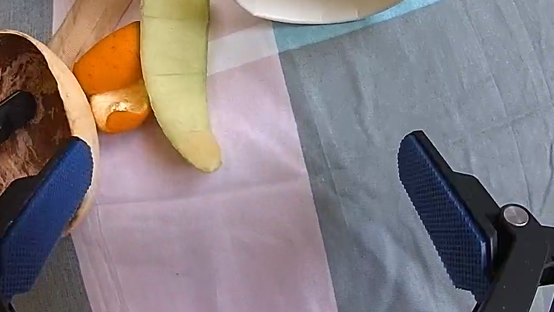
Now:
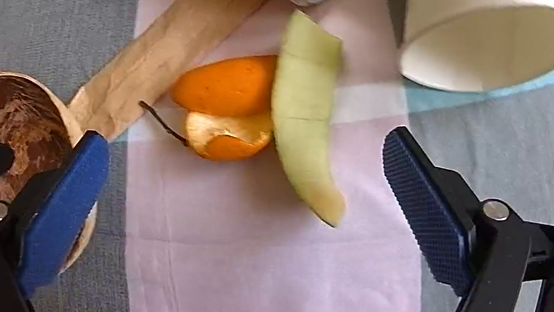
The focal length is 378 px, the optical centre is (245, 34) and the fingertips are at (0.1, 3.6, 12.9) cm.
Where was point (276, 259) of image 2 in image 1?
[179, 211]
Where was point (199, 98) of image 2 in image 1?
[91, 78]
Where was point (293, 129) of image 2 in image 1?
[163, 85]
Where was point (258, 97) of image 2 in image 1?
[133, 63]
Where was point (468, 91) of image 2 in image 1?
[343, 20]
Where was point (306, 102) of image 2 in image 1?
[173, 58]
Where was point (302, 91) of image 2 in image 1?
[167, 48]
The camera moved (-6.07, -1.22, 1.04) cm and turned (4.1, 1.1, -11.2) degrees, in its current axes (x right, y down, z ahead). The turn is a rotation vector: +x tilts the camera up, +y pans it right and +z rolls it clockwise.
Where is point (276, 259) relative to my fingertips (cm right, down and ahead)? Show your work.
In image 1: (179, 211)
Lens distortion: too large to triangulate
Estimated depth ≈ 13.7 cm
Right of the camera ≈ 1.3 cm
Down from the camera ≈ 9.4 cm
Offset = (right, down, depth) − fingertips = (1.3, 9.4, 13.7) − (0.1, 3.6, 12.9) = (1.2, 5.8, 0.8) cm
Between the fingers? no
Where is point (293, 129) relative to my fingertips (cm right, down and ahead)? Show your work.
In image 1: (163, 85)
Lens distortion: small
Without the rotation = (163, 85) rotated by (-4.1, -1.1, 11.2) degrees = (143, 95)
Parallax in x = 143 − 293 = -150 px
Pixels from centre = 143 − 245 = -102 px
Depth = (focal length × move right − pixels from centre × move ahead) ÷ parallax = (378 × (-6.07) − (-102) × 1.04) ÷ (-150) = (-2294.46 − (-106.08)) ÷ (-150) = -2188.38 ÷ (-150) = 14.6 cm
Right of the camera = (x − centre x) × depth ÷ focal length = (293 − 245) × 14.6 ÷ 378 = 1.9 cm
Down from the camera = (y − centre y) × depth ÷ focal length = (129 − 34) × 14.6 ÷ 378 = 3.7 cm
Offset = (right, down, depth) − fingertips = (1.9, 3.7, 14.6) − (0.1, 3.6, 12.9) = (1.8, 0.1, 1.7) cm
Between the fingers? no
